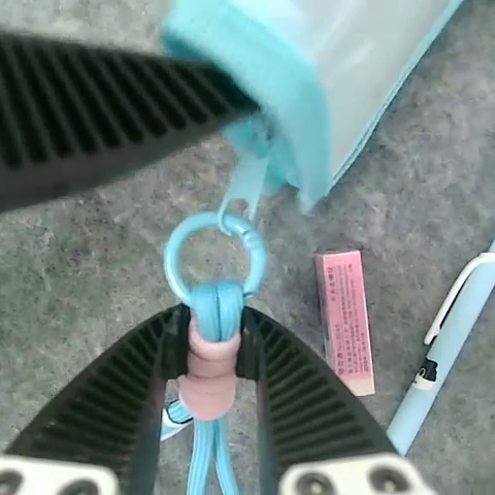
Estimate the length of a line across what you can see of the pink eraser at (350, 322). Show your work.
Actual size ≈ 1.8 cm
Opposite edges: (323, 326), (368, 321)
Size in pixels = √((368 − 323)² + (326 − 321)²) = 45 px
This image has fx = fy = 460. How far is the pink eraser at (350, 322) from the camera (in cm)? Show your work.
Distance = focal length × actual size ÷ size in pixels = 460 × 1.8 ÷ 45 = 18.4 cm
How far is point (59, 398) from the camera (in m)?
0.092
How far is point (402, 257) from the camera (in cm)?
20.2
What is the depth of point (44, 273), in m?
0.193
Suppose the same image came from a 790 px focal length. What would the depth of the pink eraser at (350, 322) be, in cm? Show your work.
Distance = focal length × actual size ÷ size in pixels = 790 × 1.8 ÷ 45 = 31.6 cm
